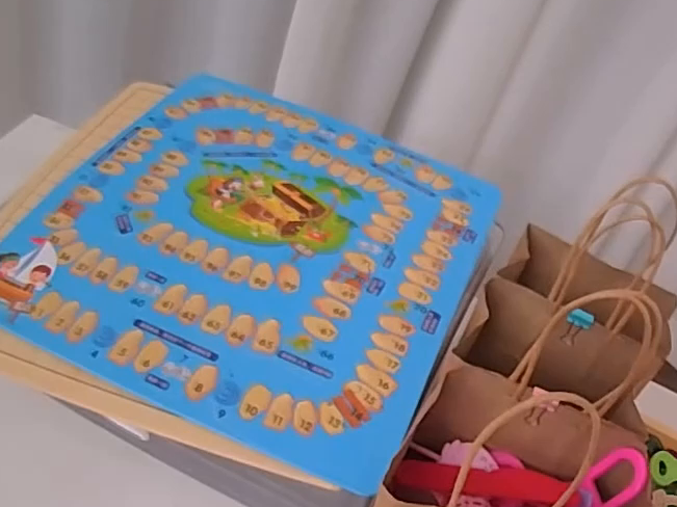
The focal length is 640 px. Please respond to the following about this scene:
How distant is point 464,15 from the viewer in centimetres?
72.4

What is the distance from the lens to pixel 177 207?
0.416 metres

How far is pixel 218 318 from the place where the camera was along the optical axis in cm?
35.4

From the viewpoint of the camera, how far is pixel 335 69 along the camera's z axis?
78.3 centimetres

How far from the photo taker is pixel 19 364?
1.059 feet

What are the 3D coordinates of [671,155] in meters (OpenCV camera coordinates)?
(0.430, -0.151, 0.778)

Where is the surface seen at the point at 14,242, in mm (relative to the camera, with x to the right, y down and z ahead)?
(-211, -21, 377)

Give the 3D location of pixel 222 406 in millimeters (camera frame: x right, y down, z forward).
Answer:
(-60, 72, 312)

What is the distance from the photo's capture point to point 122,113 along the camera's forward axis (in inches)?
19.23

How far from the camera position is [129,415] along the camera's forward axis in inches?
12.14

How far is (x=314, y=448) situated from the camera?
0.305 metres

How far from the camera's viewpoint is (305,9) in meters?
0.724
